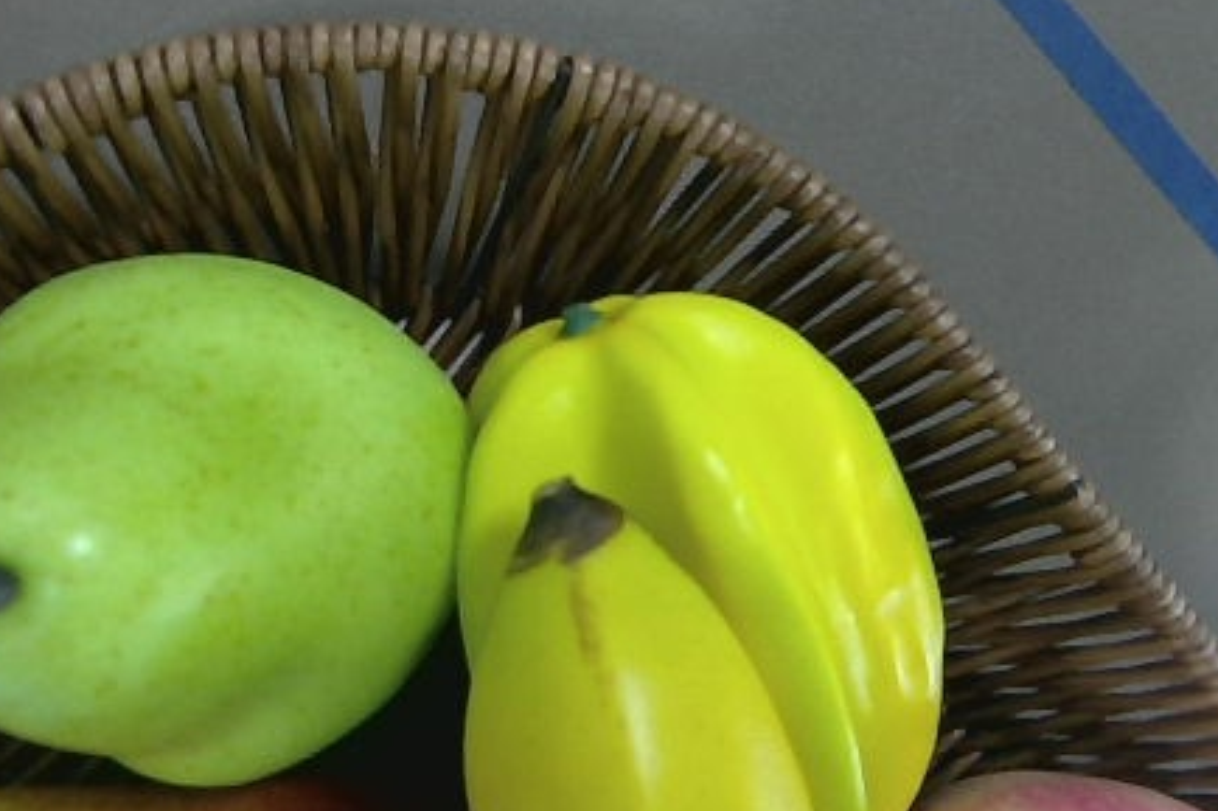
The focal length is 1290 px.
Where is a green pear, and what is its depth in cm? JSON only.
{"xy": [192, 458], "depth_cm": 14.5}
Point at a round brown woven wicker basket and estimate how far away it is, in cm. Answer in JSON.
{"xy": [472, 178], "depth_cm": 20.0}
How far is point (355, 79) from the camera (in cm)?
18.4
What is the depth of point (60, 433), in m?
0.140
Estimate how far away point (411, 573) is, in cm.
16.4
